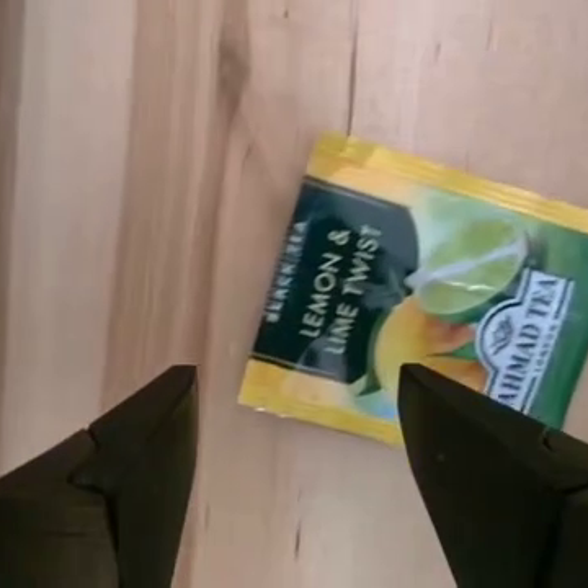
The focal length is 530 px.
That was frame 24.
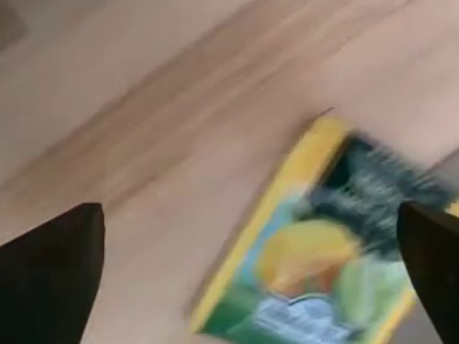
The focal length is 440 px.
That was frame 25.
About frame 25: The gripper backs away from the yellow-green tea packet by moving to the left.
